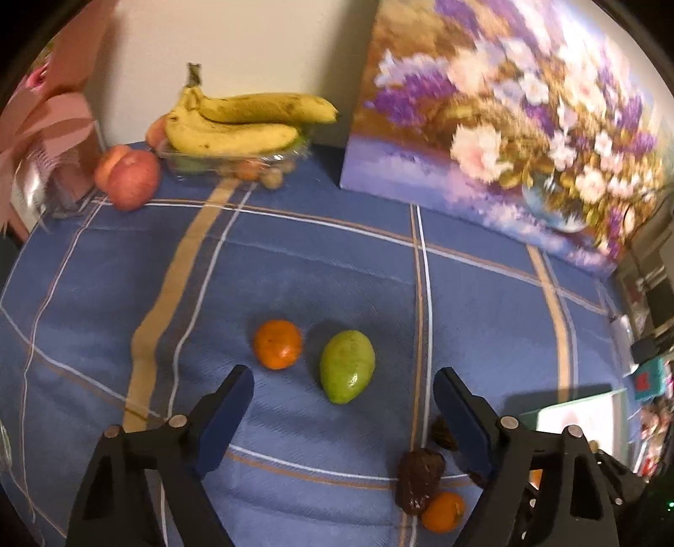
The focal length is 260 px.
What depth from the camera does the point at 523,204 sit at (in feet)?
0.872

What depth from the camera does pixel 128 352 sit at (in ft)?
0.525

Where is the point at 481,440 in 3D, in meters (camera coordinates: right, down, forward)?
(0.045, 0.047, 0.064)

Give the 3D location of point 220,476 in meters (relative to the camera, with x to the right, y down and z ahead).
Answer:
(-0.086, 0.130, 0.137)

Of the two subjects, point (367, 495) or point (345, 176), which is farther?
point (345, 176)

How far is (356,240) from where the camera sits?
0.250m

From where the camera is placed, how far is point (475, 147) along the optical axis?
22.6 cm

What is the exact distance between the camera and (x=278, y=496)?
0.138m

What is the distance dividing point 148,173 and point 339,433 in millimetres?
330

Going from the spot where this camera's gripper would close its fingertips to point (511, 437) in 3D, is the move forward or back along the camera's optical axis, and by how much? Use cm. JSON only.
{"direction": "back", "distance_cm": 7.2}

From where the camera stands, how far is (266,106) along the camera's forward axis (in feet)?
0.705

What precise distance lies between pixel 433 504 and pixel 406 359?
0.122 meters

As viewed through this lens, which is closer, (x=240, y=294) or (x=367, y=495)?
(x=367, y=495)

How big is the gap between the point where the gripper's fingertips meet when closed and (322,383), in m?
0.049

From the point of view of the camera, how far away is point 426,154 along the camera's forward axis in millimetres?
244

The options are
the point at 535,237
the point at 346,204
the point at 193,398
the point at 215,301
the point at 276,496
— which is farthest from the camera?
the point at 535,237

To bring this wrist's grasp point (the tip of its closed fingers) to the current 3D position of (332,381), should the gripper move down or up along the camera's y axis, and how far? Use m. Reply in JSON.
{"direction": "down", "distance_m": 0.022}

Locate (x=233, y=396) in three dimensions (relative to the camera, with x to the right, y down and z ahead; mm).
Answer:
(-41, 39, 88)

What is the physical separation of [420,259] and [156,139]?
0.351 m

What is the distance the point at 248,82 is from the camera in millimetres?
238

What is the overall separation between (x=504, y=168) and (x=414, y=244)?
15.6 cm

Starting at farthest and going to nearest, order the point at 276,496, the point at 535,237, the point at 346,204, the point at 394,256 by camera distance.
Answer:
1. the point at 535,237
2. the point at 346,204
3. the point at 394,256
4. the point at 276,496

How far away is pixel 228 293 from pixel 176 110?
0.787 feet

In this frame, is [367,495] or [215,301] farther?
[215,301]

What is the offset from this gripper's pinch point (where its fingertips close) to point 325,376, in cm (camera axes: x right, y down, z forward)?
(-1.0, 1.9, 3.6)

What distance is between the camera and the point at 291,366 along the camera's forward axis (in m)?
0.185

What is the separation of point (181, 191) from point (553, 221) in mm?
506
